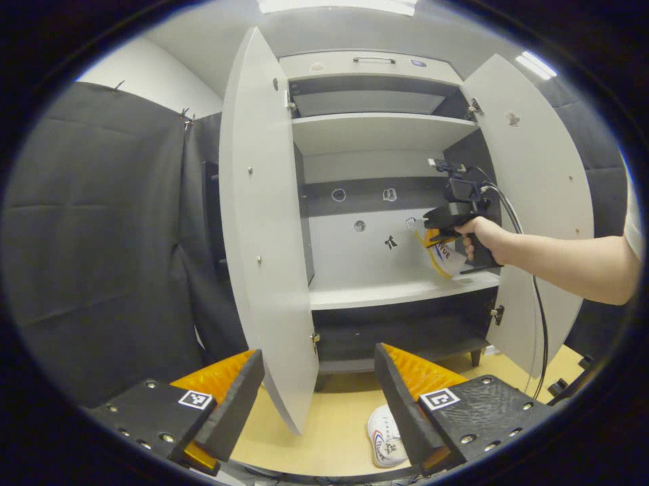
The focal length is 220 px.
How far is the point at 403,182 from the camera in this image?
0.635 m

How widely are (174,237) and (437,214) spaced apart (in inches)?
37.87

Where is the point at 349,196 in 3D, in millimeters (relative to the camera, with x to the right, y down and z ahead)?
(79, -166, 655)

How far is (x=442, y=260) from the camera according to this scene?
49.3 cm

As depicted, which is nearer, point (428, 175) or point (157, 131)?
point (428, 175)

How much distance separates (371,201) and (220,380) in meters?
0.644

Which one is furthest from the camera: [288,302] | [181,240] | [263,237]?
[181,240]

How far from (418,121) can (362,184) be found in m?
0.288

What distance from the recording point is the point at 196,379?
3.24 inches

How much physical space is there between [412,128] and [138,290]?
123.0 centimetres

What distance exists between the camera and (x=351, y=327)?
65.0 cm

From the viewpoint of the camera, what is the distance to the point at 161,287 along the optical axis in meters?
0.738

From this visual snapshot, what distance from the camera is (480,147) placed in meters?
0.417

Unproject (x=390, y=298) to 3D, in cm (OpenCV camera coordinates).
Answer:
(14.1, 13.4, 43.1)

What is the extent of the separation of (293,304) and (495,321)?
1.706ft

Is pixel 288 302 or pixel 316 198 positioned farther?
pixel 316 198

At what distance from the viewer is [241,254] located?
0.572 ft

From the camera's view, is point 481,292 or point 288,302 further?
point 481,292

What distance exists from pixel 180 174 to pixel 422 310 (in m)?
1.206

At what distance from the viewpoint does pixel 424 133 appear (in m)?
0.485

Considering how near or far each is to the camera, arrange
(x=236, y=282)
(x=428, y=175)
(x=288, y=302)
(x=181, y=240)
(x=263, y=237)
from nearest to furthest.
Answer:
(x=236, y=282) → (x=263, y=237) → (x=288, y=302) → (x=428, y=175) → (x=181, y=240)

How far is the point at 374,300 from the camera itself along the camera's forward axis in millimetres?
433

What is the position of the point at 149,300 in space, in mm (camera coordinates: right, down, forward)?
(-803, 297, 718)
